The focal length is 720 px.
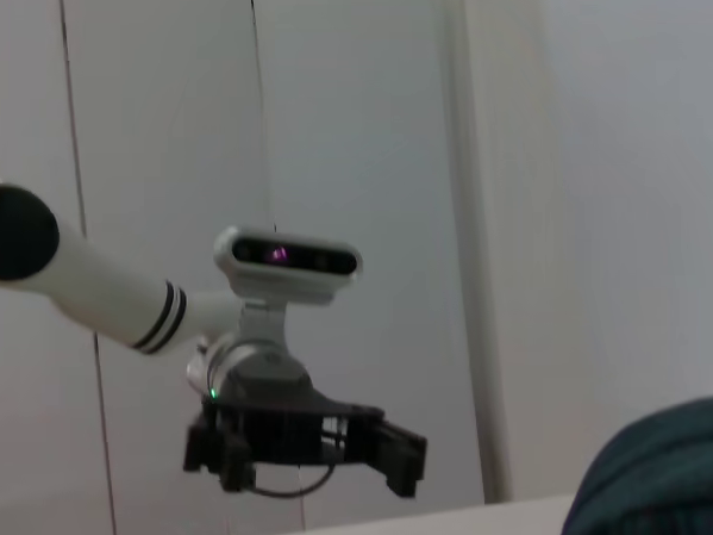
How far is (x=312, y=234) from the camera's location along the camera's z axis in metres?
1.511

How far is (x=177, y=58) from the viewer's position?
152.5 cm

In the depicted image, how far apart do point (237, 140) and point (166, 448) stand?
0.659 m

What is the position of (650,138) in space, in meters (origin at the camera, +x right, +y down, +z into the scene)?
(0.339, -0.148, 0.837)

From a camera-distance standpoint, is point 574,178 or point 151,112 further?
point 151,112

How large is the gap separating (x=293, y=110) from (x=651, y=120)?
0.846m

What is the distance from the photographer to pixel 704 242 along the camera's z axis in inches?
29.91

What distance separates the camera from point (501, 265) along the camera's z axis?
1371mm

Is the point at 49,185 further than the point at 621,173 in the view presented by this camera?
Yes

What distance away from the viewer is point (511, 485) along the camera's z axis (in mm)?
1435

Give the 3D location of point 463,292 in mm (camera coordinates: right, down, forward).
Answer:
(230, 54, 1546)

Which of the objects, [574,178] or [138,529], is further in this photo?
[138,529]

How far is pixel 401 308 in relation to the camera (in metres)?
1.507

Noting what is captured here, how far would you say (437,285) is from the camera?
1.509 metres

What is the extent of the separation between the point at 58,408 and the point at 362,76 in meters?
0.924

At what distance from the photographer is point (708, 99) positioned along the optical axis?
0.732 metres

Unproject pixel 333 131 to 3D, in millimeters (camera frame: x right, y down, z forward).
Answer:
(-47, -285, 1514)

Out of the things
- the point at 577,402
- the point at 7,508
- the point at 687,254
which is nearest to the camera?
the point at 687,254

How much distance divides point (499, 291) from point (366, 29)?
0.612m

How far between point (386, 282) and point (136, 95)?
651mm

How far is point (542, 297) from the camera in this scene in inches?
46.94

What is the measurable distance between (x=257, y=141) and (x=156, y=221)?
0.884ft

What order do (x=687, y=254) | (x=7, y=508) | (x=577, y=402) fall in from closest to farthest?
(x=687, y=254) < (x=577, y=402) < (x=7, y=508)
